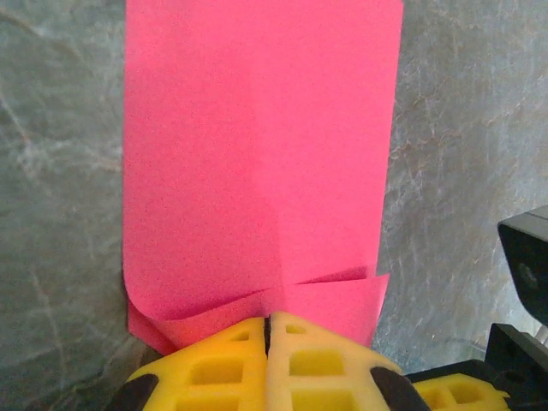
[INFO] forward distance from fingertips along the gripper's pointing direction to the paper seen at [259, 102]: 2 centimeters
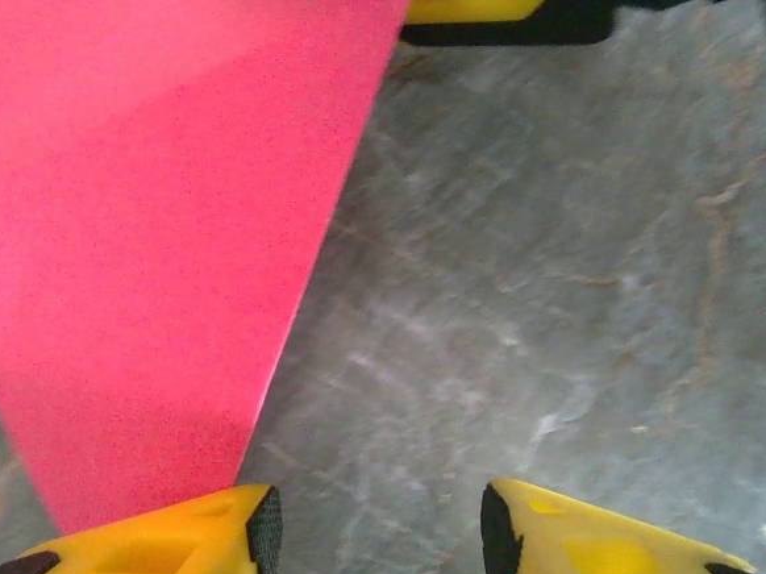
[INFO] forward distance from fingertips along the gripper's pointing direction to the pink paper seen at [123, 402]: 2 centimeters
